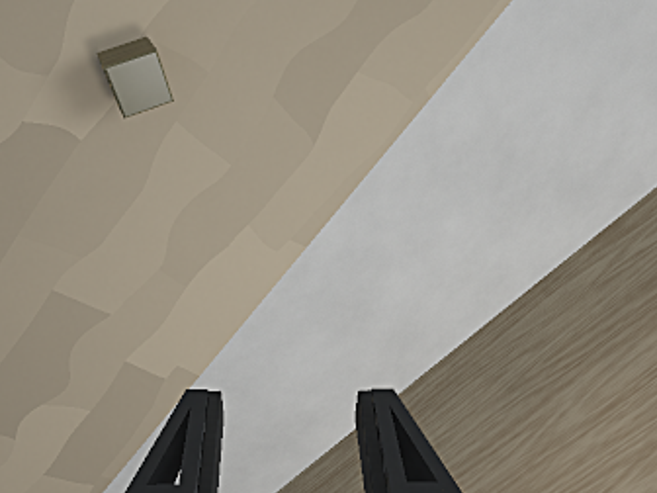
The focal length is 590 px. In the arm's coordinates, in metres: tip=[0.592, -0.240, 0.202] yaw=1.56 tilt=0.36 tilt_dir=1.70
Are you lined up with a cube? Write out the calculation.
Cube: pixel (135, 77)
Spot straight below the gripper: (114, 69)
Gap right in the image ~ 0.009 m
Gap up in the image ~ -0.004 m
Image right, in the arm's axes = (cos(yaw), sin(yaw)) = (cos(1.56), sin(1.56)) = (0.011, 1.000)
Image up, in the arm's axes = (-sin(yaw), cos(yaw)) = (-1.000, 0.011)
Move = gap right * image right + gap up * image up = 0.009 * (0.011, 1.000) + (-0.004) * (-1.000, 0.011) = (0.004, 0.009) m
New position = tip + move = (0.592, -0.240) + (0.004, 0.009) = (0.596, -0.231) m
Distance to move = sqrt(0.004**2 + 0.009**2) = 0.010 m
Lined up (within 0.02 m)? 0.010 < 0.02, so yes
